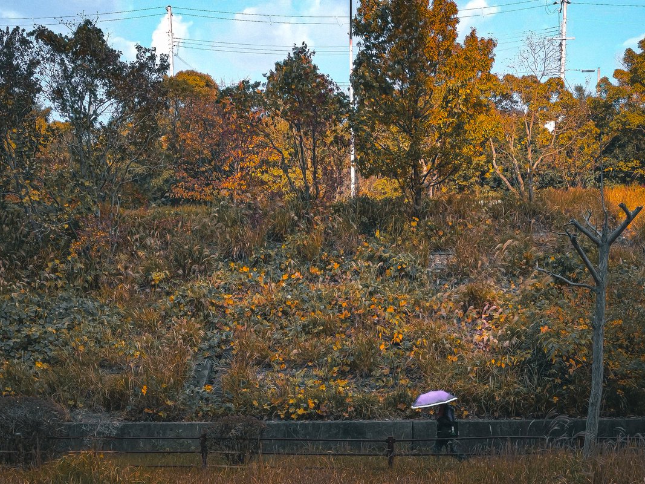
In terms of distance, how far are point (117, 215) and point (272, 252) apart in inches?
147

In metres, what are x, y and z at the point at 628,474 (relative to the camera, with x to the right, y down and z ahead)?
(2.88, 2.19, 5.76)

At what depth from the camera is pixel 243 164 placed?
22.4 metres

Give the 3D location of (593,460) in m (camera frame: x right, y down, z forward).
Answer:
(2.61, 2.10, 5.90)

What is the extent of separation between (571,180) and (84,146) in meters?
19.9

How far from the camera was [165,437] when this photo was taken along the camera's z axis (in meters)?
7.27

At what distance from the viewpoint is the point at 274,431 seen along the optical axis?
8.13 metres

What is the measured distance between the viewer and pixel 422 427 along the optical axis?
26.4 ft

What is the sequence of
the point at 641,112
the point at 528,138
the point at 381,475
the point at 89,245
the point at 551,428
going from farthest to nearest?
the point at 641,112, the point at 528,138, the point at 89,245, the point at 551,428, the point at 381,475

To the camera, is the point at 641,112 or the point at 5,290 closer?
the point at 5,290

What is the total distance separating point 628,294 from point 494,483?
494 cm

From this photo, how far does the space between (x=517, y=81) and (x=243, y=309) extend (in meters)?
14.2

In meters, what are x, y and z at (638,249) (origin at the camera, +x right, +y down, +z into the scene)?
(6.38, 0.15, 12.35)

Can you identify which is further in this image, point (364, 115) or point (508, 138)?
point (508, 138)

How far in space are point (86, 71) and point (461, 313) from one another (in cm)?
918

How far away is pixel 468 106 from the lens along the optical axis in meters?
13.0

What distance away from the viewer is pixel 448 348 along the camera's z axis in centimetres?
962

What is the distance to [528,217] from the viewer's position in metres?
13.6

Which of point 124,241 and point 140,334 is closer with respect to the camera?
point 140,334

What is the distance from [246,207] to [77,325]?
4730mm

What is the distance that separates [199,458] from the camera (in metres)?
7.34

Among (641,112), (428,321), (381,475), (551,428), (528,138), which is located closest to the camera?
(381,475)

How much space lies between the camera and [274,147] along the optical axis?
540 inches
